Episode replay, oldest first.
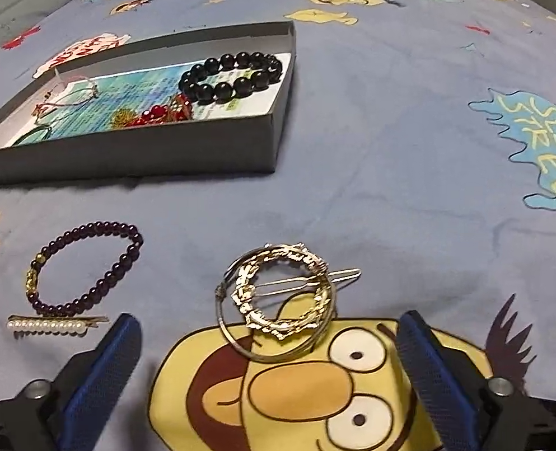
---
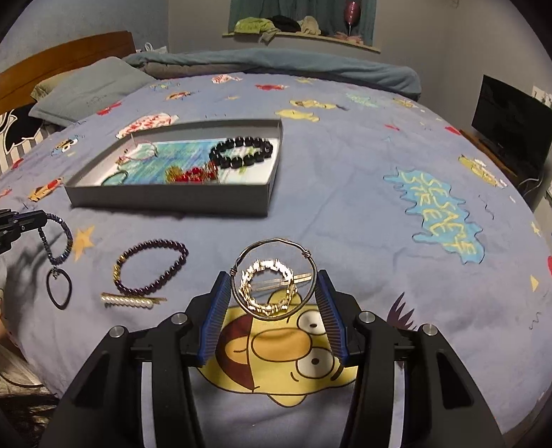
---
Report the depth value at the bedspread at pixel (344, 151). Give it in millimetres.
306
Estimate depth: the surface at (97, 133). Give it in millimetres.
413
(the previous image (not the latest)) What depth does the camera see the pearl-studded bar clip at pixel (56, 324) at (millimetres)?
136
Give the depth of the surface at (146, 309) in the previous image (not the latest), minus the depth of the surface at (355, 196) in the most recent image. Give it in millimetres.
-87
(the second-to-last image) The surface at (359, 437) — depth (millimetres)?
101
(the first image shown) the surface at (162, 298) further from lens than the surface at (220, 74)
no
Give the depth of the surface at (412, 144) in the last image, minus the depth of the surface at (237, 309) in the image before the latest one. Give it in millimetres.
224
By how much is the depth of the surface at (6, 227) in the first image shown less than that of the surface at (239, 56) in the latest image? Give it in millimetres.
737
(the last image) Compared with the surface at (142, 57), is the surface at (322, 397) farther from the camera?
no
